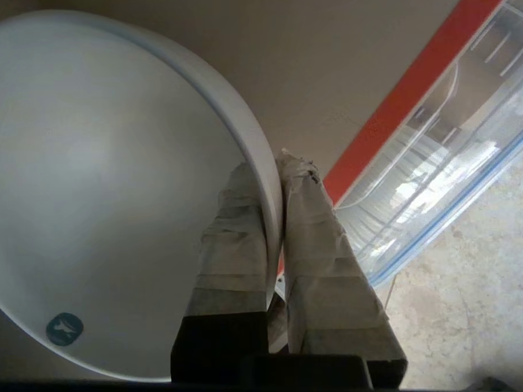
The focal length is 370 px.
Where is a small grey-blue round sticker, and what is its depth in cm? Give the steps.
Position in the image: (65, 327)
Endpoints: (53, 318), (75, 339)
Apparent size = sqrt((75 - 53)**2 + (339 - 318)**2) = 30 px
Physical size ~ 1.2 cm
Distance from the camera = focal length * physical size / apparent size = 370 * 1.2 / 30 = 14.8 cm
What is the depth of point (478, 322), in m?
0.565
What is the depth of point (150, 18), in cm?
14.6
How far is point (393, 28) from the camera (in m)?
0.119
